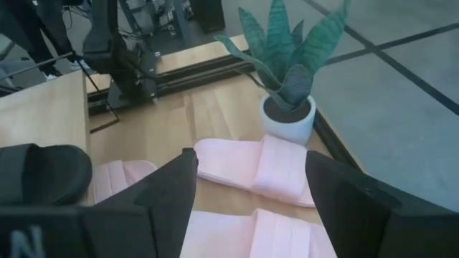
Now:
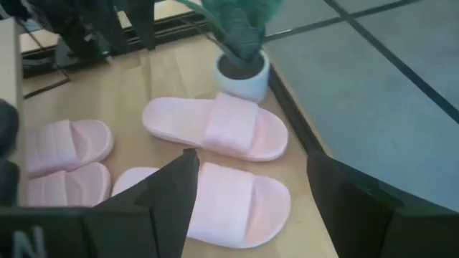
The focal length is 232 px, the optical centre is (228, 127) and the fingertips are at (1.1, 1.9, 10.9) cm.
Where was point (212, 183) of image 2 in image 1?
[268, 232]
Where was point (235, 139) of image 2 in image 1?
[286, 184]
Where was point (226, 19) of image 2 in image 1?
[278, 68]
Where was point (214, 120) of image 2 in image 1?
[262, 163]
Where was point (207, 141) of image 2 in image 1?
[257, 185]
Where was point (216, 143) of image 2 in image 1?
[266, 188]
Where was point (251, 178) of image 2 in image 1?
[307, 226]
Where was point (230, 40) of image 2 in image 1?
[283, 88]
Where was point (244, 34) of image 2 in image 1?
[297, 82]
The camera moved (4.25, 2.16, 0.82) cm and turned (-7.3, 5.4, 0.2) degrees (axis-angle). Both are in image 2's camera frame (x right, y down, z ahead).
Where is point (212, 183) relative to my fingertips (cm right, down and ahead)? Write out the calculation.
In image 1: (268, 232)
Lens distortion: small
Without the rotation = (268, 232) rotated by (7.3, -5.4, -0.2) degrees = (245, 197)
Disparity in x = 245 − 212 = 33 px
Pixels from centre = 245 − 228 = 17 px
Depth = (focal length × move right − pixels from centre × move ahead) / disparity = (232 × 4.25 − 17 × 0.82) / 33 = (986 − 13.94) / 33 = 972.06 / 33 = 29.5 cm
Right of the camera = (x − centre x) × depth / focal length = (212 − 228) × 29.5 / 232 = -2.0 cm
Down from the camera = (y − centre y) × depth / focal length = (183 − 127) × 29.5 / 232 = 7.1 cm
From the fingertips = (right, down, depth) − fingertips = (-2.0, 7.1, 29.5) − (1.1, 1.9, 10.9) = (-3.1, 5.2, 18.6) cm
Is that point where the fingertips would close? no
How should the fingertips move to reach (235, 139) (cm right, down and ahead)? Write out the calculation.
In image 1: (286, 184)
Lens distortion: small
Without the rotation = (286, 184) rotated by (7.3, -5.4, -0.2) degrees = (262, 153)
Disparity in x = 262 − 235 = 27 px
Pixels from centre = 262 − 228 = 34 px
Depth = (focal length × move right − pixels from centre × move ahead) / disparity = (232 × 4.25 − 34 × 0.82) / 27 = (986 − 27.88) / 27 = 958.12 / 27 = 35.5 cm
Right of the camera = (x − centre x) × depth / focal length = (235 − 228) × 35.5 / 232 = 1.1 cm
Down from the camera = (y − centre y) × depth / focal length = (139 − 127) × 35.5 / 232 = 1.8 cm
From the fingertips = (right, down, depth) − fingertips = (1.1, 1.8, 35.5) − (1.1, 1.9, 10.9) = (0.0, -0.1, 24.6) cm
Is that point where the fingertips would close? no
